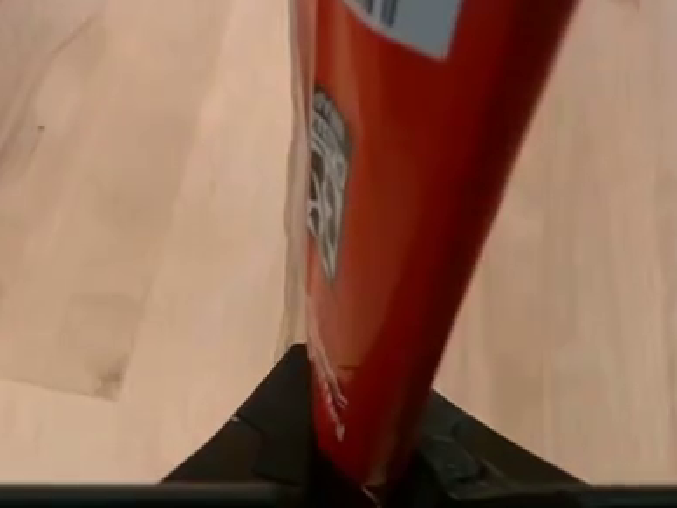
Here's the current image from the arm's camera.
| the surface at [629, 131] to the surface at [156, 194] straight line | 20.0cm |
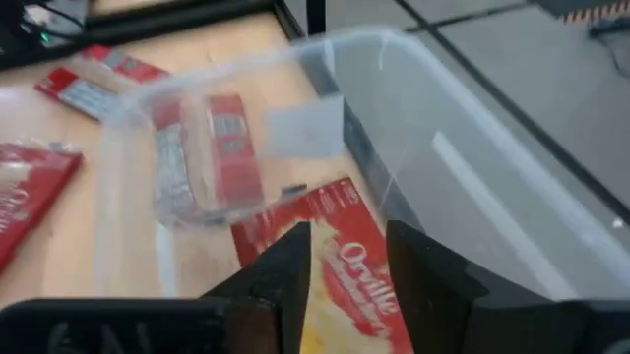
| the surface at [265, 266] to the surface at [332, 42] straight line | 16.2cm |
